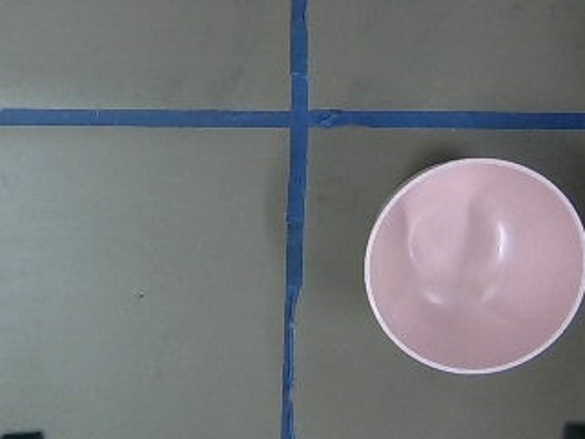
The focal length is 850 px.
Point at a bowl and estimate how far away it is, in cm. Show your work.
Pixel: (478, 250)
Opposite edges: (476, 159), (476, 372)
Size in pixels = 372 - 159 = 213 px
Physical size ≈ 12.0 cm
Depth = focal length · physical size / size in pixels = 850 · 12.0 / 213 = 47.9 cm
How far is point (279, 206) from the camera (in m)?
0.503
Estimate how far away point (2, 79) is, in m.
0.491
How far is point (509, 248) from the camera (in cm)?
49.9
